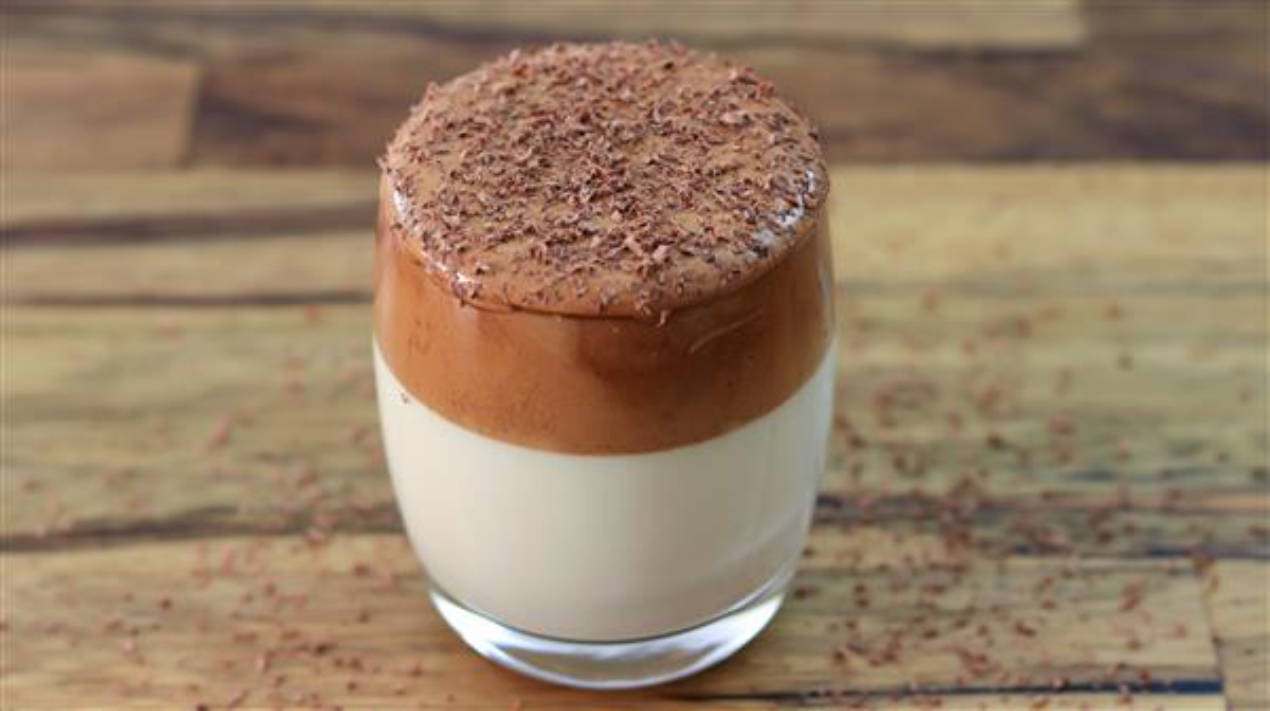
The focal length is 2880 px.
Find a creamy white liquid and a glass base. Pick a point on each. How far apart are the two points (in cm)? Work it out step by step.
Creamy white liquid: at (608, 517), depth ≈ 48.7 cm
Glass base: at (610, 652), depth ≈ 51.8 cm
Gap across the image ≈ 2.6 cm
Depth gap = 51.8 - 48.7 = 3.1 cm
Straight-line distance = sqrt(gap across the image^2 + depth gap^2) = sqrt(2.6^2 + 3.1^2) = 4.0 cm
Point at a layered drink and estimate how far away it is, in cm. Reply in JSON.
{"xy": [604, 354], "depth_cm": 46.7}
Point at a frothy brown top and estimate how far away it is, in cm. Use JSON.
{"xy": [602, 178], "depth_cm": 48.3}
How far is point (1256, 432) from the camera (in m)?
0.587
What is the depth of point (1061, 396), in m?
0.596
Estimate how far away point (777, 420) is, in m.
0.491
